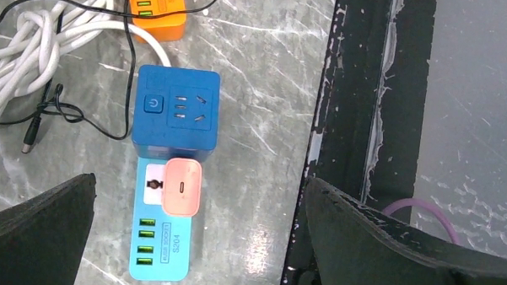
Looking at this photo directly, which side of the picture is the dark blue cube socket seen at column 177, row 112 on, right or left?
Left
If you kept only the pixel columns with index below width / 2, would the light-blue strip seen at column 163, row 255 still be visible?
Yes
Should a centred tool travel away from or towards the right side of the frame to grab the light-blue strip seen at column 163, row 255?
Away from
